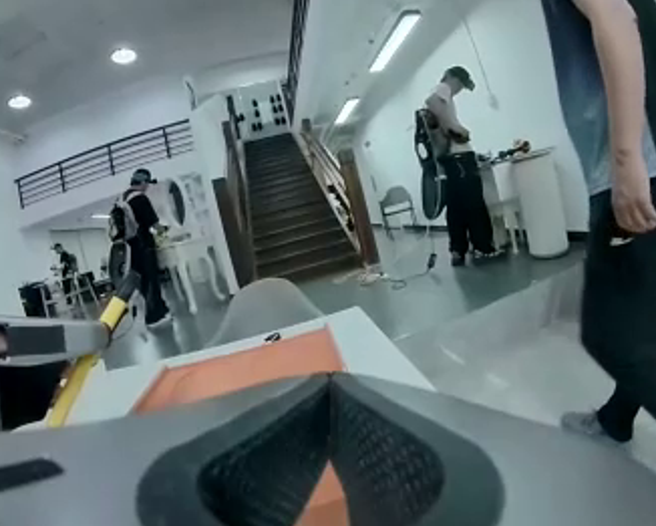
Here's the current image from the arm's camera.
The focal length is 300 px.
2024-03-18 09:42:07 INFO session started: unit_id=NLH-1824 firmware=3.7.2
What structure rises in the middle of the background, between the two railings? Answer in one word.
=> Staircase
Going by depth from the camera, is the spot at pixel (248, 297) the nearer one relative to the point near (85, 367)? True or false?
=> False
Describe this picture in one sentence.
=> A gripper's dark, textured fingers point at a white table with a flat orange item on it, in a bright white room with a dark staircase and several people standing or working around it.
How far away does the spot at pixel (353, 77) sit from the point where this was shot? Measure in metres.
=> 4.17 m
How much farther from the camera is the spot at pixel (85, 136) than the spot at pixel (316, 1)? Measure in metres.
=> 3.74 m
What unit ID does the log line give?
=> The unit ID is NLH-1824.
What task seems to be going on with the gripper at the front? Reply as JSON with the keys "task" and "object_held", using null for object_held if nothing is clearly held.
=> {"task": "unclear; the gripper is positioned at a white table with a flat orange item on it", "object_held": null}
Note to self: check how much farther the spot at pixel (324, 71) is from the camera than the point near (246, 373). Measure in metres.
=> 3.20 m
